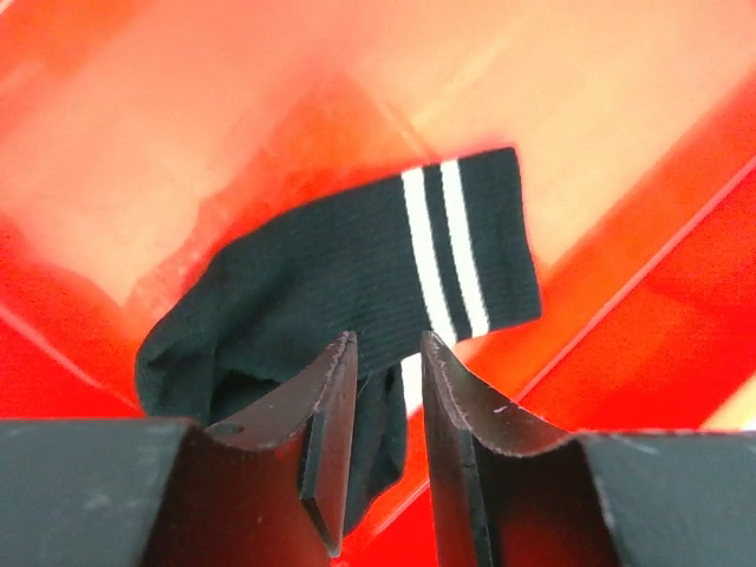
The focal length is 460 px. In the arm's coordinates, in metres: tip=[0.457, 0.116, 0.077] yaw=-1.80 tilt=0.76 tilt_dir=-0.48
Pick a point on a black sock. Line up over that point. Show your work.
Black sock: at (356, 266)
Spot straight below the gripper: (362, 315)
Gap right in the picture ≈ -0.003 m
Gap up in the picture ≈ 0.021 m
Picture right, in the arm's axes = (cos(yaw), sin(yaw)) = (cos(-1.80), sin(-1.80)) = (-0.227, -0.974)
Picture up, in the arm's axes = (-sin(yaw), cos(yaw)) = (0.974, -0.227)
Move = gap right × picture right + gap up × picture up = -0.003 × (-0.227, -0.974) + 0.021 × (0.974, -0.227) = (0.021, -0.002) m
Goal = tip + move = (0.457, 0.116) + (0.021, -0.002) = (0.478, 0.114) m
Distance to move = √(0.021² + (-0.002)²) = 0.021 m
Lined up before the move (within 0.02 m)? 0.021 ≥ 0.02, so no
